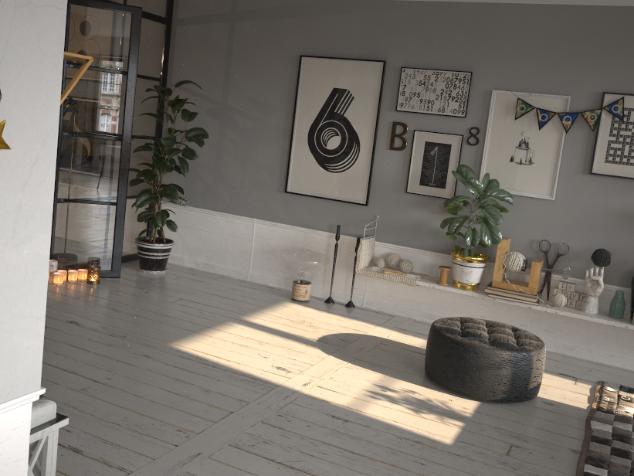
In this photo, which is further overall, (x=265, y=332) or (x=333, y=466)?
(x=265, y=332)

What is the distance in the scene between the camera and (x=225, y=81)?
6.42 metres

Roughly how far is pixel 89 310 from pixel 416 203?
2.72 meters

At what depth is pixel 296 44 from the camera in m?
6.06

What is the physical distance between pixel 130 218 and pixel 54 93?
4765mm

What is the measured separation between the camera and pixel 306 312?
561 centimetres

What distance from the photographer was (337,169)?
598cm

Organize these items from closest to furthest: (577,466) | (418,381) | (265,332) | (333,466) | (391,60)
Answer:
1. (333,466)
2. (577,466)
3. (418,381)
4. (265,332)
5. (391,60)

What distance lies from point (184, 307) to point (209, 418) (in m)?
1.98

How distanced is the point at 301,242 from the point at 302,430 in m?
2.94

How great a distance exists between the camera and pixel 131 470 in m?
2.87

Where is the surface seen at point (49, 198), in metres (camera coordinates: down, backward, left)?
(-0.12, -2.01, 0.79)

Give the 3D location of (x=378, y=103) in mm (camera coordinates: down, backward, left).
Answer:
(-1143, -5760, -517)

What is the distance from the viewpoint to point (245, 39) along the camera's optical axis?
6284 millimetres

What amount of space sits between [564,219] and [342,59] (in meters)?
2.26

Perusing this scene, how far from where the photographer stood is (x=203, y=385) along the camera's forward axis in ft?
12.6

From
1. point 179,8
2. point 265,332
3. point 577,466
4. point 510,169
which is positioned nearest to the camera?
point 577,466

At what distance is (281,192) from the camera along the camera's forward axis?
6.27 metres

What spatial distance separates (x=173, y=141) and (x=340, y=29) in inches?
68.6

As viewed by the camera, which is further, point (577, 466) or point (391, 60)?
point (391, 60)

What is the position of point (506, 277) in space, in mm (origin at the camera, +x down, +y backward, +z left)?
(315, -5460, -1504)

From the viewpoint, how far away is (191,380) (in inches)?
153

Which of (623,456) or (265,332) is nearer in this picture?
(623,456)
